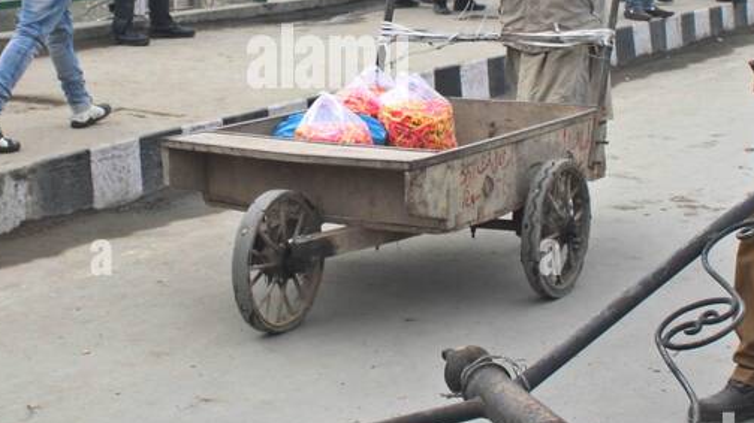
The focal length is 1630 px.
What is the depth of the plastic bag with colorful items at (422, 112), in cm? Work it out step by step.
Edge pixels: (378, 114), (453, 114)
Actual span ≈ 27.5 cm
Span in pixels = 453 - 378 = 75 px
Distance from the camera = focal length · actual span / span in pixels = 1630 · 27.5 / 75 = 597.7 cm
